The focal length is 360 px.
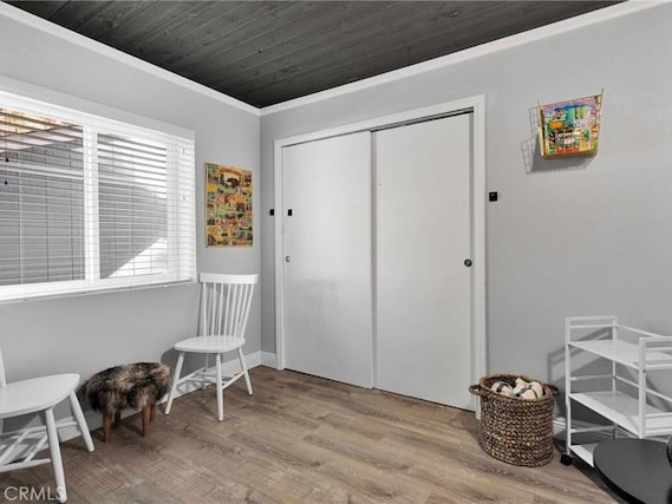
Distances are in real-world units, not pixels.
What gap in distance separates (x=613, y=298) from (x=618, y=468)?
1093mm

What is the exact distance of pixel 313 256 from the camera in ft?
10.2

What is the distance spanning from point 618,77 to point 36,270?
132 inches

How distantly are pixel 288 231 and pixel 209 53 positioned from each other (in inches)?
58.2

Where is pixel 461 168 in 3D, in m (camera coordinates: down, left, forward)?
(-0.56, -0.84, 2.40)

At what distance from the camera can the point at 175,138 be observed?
2704mm

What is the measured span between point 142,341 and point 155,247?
0.66 m

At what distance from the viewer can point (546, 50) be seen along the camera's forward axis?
2.08 metres

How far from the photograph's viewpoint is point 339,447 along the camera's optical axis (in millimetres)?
2008

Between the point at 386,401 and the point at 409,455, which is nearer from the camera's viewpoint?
the point at 409,455

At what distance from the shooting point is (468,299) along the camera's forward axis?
240cm

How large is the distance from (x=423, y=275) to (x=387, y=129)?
3.73 feet

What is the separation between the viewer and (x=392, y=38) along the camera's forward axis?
7.28 ft

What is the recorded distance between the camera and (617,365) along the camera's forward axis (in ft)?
6.32

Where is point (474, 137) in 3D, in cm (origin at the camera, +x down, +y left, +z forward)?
(-74, -90, 232)

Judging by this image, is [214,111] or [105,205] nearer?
[105,205]

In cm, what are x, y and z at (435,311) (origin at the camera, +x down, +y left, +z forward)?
(42, -70, 254)

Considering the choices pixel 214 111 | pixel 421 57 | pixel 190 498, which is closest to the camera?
pixel 190 498

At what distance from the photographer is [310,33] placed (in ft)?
7.16

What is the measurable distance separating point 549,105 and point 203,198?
2.47m

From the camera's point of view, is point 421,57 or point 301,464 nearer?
point 301,464

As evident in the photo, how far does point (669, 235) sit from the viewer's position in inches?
70.0

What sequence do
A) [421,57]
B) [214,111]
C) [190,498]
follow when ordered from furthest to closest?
[214,111]
[421,57]
[190,498]
